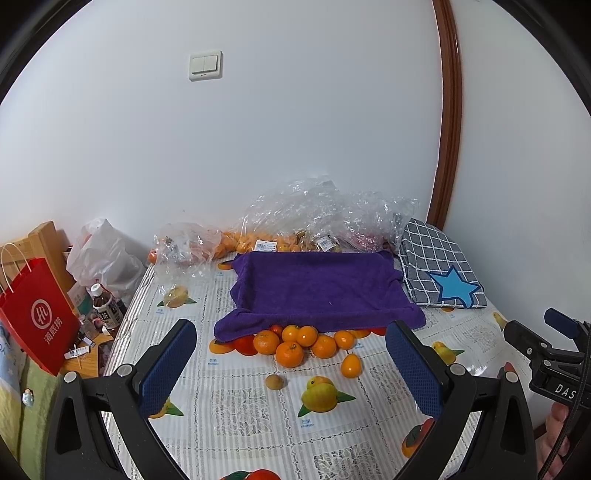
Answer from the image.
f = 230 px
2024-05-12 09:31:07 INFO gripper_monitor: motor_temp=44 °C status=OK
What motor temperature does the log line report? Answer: 44 °C
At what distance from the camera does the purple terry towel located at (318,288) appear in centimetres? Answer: 48.0
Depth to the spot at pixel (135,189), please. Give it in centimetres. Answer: 53.9
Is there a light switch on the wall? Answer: Yes, there is a light switch on the wall.
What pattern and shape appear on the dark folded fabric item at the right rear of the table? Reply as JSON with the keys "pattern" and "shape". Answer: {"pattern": "grid", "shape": "star"}
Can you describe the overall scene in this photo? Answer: A table against a pale wall is covered with a printed cloth and holds a folded cloth, several small orange citrus fruits and clear plastic bags. A red paper bag and other items sit to the left, while dark gripper jaws reach in from the bottom and a hand is partly visible at the right edge.
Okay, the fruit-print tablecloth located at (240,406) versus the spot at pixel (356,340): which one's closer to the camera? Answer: fruit-print tablecloth located at (240,406)
